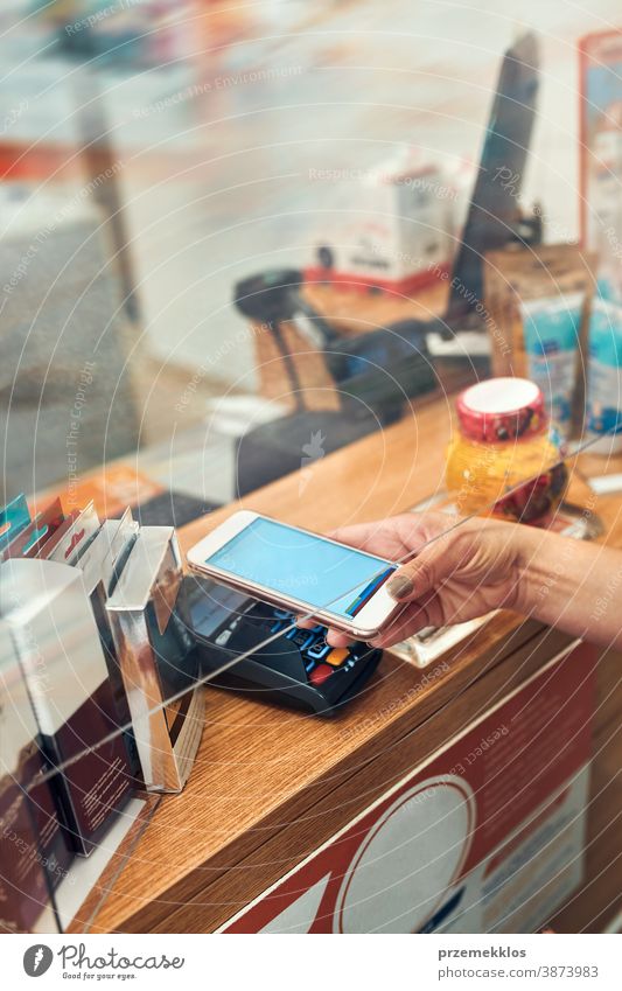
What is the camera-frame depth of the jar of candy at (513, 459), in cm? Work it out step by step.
Edges: (507, 377), (507, 520)
True size across the view ≈ 11.5 cm
Size in the image = 520 − 377 = 143 px
Focal length ≈ 860 px
Depth = focal length × true size ÷ size in the image = 860 × 11.5 ÷ 143 = 69.2 cm
